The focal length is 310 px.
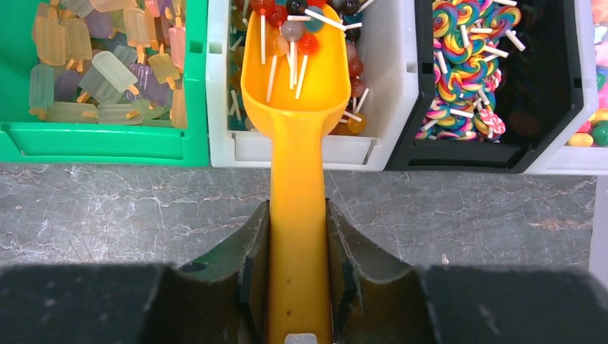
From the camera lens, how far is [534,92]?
0.752 feet

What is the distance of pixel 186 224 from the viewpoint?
223mm

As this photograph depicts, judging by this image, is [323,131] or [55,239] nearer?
[323,131]

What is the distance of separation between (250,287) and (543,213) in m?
0.316

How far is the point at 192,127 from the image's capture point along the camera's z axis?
17.8 centimetres

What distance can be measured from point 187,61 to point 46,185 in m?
0.142

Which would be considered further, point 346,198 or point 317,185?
point 346,198

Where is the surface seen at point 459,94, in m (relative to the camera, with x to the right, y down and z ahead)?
(0.123, -0.061, 0.241)

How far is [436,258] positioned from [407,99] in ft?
0.478

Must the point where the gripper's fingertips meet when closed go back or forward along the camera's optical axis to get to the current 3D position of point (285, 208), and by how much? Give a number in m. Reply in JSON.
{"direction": "back", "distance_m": 0.027}

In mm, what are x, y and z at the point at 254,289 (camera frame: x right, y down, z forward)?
(-12, 28, 75)

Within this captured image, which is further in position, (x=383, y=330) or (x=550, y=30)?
(x=550, y=30)

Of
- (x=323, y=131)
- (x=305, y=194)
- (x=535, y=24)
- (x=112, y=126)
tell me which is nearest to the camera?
(x=305, y=194)

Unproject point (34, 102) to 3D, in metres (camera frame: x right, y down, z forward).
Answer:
(-0.163, -0.043, 0.186)

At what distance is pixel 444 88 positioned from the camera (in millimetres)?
229

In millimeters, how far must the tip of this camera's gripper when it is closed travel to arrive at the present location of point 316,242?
35

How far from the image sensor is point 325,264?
11.3 cm

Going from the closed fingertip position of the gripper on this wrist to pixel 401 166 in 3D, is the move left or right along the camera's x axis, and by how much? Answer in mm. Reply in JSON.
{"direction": "right", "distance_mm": 73}

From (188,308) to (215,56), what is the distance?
0.143 m

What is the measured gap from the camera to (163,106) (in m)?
0.207

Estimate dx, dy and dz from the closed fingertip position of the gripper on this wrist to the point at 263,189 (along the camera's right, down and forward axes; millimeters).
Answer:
(-28, -4, 86)

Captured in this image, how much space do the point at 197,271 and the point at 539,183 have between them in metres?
0.325

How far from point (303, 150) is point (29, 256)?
0.666ft

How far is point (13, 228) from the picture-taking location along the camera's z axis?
20.3 cm

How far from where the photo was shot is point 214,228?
22.6 cm

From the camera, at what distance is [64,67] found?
0.195 meters

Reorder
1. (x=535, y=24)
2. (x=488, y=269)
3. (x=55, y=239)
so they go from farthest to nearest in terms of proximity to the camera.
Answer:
(x=535, y=24) → (x=55, y=239) → (x=488, y=269)
